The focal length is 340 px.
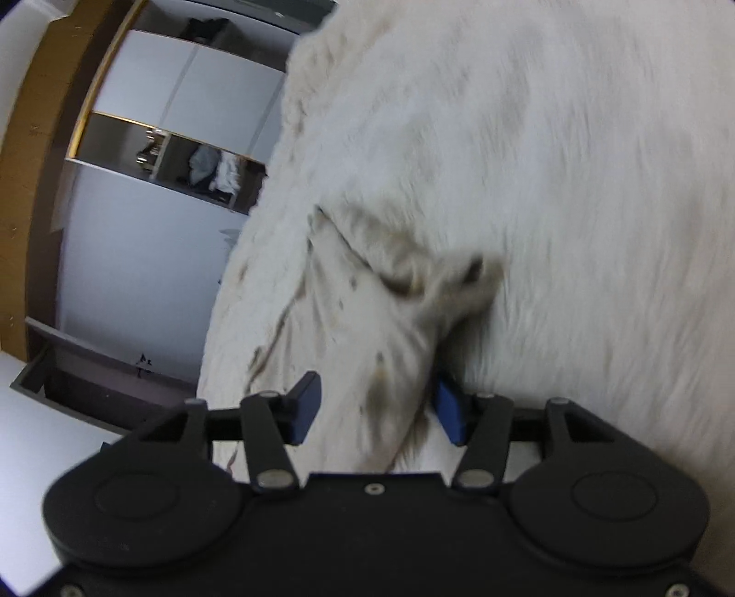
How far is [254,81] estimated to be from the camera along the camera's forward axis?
1617mm

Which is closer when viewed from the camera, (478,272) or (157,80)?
(478,272)

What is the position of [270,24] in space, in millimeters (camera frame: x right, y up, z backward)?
(-626, 1668, -1433)

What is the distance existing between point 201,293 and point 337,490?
2.562 m

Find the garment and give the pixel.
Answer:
(368, 322)

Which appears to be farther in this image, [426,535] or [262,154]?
[262,154]

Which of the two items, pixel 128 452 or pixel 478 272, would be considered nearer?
pixel 128 452

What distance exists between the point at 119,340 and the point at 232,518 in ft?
9.600

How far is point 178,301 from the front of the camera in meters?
2.225

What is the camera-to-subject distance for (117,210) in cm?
182.2

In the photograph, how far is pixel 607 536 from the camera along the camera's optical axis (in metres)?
0.036

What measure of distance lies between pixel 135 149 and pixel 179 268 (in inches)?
36.72

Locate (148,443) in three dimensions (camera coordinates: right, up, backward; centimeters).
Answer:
(-5.2, -3.1, -6.0)

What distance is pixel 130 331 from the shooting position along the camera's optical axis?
7.086ft

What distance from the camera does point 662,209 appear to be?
0.075 metres

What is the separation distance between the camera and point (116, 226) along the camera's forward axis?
1858mm

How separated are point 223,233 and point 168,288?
592 millimetres

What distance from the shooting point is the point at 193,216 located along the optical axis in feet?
6.730
